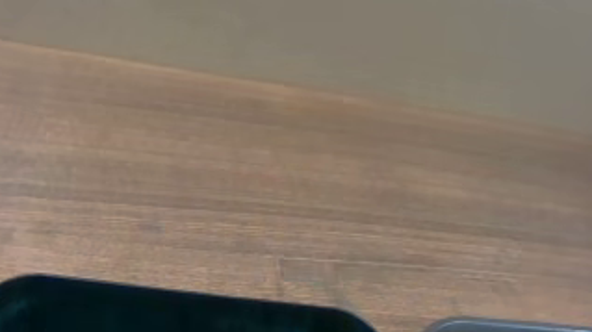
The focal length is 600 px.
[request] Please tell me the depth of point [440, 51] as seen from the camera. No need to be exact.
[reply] 637 mm, roughly.
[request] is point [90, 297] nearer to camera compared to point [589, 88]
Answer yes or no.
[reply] Yes.
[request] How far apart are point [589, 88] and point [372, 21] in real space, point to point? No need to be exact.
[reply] Somewhere around 274 mm.
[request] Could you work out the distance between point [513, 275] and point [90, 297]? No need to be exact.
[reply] approx 300 mm
